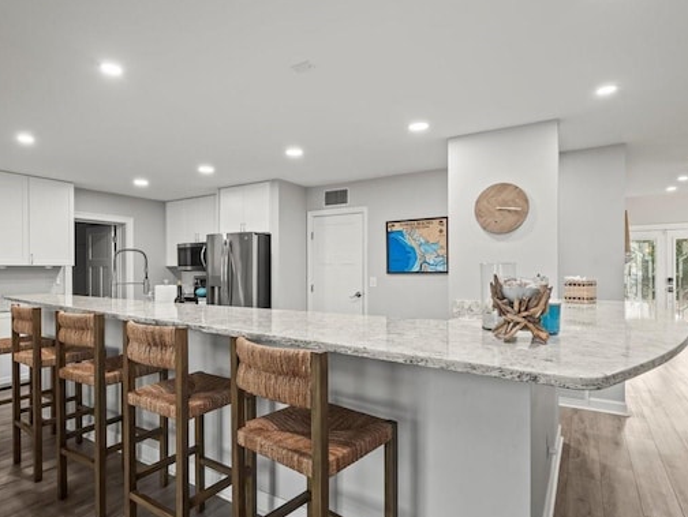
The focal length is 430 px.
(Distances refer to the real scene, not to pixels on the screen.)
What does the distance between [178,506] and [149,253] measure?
542 cm

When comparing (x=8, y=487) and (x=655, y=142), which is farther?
(x=655, y=142)

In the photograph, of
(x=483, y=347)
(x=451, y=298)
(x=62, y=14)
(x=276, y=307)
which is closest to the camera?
(x=483, y=347)

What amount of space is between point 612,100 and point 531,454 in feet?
8.14

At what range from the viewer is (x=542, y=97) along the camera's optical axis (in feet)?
9.25

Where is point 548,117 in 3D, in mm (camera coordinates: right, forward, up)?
(1481, 3201, 1023)

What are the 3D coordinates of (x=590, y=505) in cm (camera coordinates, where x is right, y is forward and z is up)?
(133, 235, -134)

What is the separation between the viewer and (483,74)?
2482mm

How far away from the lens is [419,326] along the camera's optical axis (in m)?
1.74

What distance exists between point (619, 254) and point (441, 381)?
123 inches

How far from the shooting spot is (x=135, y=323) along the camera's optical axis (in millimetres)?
1836

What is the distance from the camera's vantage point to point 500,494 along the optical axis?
4.92ft

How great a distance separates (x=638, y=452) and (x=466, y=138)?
8.65 feet

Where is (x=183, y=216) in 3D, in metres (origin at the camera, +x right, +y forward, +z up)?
(-2.45, 6.41, 0.64)

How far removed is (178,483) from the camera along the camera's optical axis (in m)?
1.62

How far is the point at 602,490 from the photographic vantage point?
252cm

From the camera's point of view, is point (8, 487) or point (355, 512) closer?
point (355, 512)

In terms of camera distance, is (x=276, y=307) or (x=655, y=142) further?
(x=276, y=307)

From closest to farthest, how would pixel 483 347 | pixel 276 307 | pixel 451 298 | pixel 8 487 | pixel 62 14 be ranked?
pixel 483 347, pixel 62 14, pixel 8 487, pixel 451 298, pixel 276 307

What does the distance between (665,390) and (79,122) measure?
6028mm

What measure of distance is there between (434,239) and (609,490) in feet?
9.66

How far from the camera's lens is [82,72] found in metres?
2.33

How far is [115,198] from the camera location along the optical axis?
5.94m
